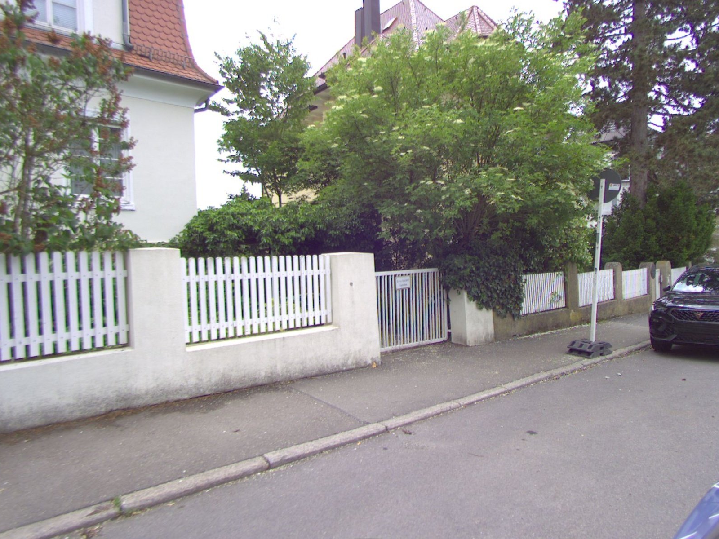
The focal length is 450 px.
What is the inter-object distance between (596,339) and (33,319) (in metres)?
8.04

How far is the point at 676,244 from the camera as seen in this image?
52.9 ft

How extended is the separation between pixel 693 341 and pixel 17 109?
31.5ft

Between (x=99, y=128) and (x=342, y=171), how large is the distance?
426 centimetres

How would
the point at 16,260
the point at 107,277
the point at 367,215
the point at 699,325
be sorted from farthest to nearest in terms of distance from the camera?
the point at 367,215 > the point at 699,325 > the point at 107,277 > the point at 16,260

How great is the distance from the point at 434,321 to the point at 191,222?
19.1ft

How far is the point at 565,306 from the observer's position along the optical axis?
35.1 feet

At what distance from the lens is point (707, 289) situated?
7896 mm

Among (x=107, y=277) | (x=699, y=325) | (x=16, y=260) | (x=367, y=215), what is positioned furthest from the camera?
(x=367, y=215)

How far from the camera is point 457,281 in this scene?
803cm

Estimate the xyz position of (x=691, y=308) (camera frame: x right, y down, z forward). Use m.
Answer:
(5.68, 0.64, 7.50)

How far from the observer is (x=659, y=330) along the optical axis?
7916mm

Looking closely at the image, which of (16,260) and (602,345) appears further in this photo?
(602,345)

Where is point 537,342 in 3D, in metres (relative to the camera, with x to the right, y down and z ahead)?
(3.42, 1.35, 8.50)

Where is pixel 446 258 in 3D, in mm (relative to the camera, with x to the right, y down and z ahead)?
(1616, -203, 8257)

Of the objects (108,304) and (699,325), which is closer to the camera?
(108,304)

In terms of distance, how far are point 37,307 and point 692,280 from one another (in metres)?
11.3

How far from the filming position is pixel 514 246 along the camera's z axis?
29.8 ft

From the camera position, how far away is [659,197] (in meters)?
17.1

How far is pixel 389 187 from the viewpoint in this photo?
9039mm

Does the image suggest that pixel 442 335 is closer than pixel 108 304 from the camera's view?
No

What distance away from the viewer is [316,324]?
264 inches

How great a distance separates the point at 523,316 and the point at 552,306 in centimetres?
140
